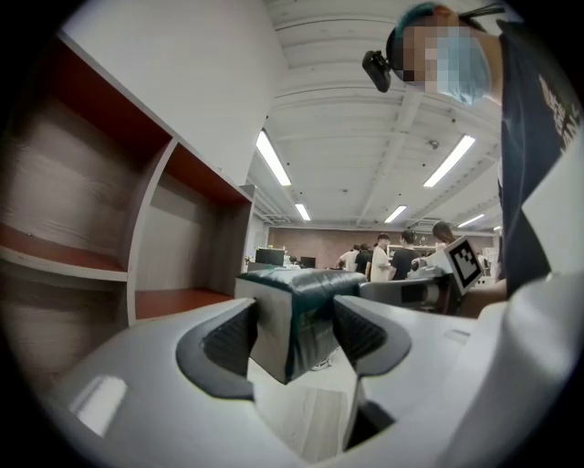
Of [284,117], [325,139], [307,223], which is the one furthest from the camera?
[307,223]

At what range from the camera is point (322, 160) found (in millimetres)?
2300

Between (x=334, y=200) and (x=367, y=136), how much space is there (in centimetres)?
210.2

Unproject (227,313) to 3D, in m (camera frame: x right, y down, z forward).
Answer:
(-0.042, 0.052, 0.076)

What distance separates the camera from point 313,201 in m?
3.852

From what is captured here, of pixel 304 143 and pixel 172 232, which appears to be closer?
pixel 172 232

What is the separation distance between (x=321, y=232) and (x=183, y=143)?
4840mm

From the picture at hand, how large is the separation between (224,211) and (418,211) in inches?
197.14

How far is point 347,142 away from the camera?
5.959ft

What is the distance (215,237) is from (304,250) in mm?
4483

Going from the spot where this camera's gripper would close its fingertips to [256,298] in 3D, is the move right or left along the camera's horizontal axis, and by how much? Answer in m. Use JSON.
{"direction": "left", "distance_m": 0.038}

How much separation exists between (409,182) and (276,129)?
278.6cm

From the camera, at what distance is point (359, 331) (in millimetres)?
75

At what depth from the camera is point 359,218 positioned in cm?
411.0

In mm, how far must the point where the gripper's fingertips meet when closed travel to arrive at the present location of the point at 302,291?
19

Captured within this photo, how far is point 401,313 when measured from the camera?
6.3cm

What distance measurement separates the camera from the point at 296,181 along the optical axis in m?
3.027

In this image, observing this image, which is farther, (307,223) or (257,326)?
(307,223)

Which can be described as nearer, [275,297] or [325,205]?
[275,297]

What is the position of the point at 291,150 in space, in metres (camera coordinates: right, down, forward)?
(-0.035, -1.402, 2.139)

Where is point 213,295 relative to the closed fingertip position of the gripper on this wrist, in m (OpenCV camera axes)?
(-0.214, 0.110, 0.198)

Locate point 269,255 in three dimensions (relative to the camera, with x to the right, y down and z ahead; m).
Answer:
(-0.443, 0.425, 2.504)

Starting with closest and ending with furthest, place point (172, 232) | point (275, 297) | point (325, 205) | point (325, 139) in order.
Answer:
point (275, 297) < point (172, 232) < point (325, 139) < point (325, 205)

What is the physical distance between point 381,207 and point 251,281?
4396 mm

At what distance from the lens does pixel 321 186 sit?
3099 millimetres

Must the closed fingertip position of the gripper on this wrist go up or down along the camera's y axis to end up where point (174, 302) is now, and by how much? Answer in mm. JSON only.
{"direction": "down", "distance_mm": 85}

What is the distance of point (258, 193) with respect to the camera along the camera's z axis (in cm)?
354.4
